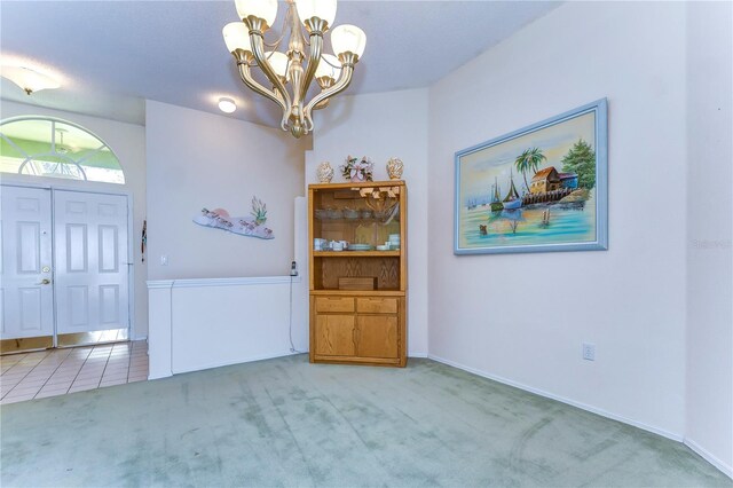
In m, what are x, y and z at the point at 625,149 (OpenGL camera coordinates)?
(1.60, 0.58, -2.07)

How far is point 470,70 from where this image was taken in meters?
3.04

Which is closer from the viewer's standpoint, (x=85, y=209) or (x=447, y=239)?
(x=447, y=239)

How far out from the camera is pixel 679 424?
187 centimetres

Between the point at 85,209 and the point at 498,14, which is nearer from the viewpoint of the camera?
the point at 498,14

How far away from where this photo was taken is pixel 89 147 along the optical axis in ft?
14.2

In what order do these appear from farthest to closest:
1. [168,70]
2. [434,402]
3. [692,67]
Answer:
[168,70]
[434,402]
[692,67]

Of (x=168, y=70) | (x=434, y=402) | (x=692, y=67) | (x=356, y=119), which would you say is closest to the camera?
(x=692, y=67)

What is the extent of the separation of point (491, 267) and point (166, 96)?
371 cm

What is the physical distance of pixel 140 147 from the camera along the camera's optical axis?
4.55m

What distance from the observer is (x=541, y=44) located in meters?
2.50

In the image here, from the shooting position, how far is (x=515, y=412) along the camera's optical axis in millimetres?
2219

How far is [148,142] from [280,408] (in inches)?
122

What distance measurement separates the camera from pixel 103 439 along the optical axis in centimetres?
196

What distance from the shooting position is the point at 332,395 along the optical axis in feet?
8.31

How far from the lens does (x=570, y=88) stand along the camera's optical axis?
91.9 inches

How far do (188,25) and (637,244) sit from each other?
3.38m

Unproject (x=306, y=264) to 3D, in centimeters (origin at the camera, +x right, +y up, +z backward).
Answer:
(-69, -23, -383)

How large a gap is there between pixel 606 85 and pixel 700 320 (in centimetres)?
149

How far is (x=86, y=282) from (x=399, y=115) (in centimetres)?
440

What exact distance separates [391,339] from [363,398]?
2.62 ft

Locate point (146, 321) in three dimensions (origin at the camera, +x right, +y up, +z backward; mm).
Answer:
(-3024, -1060, -4582)

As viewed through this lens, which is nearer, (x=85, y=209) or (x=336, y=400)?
(x=336, y=400)
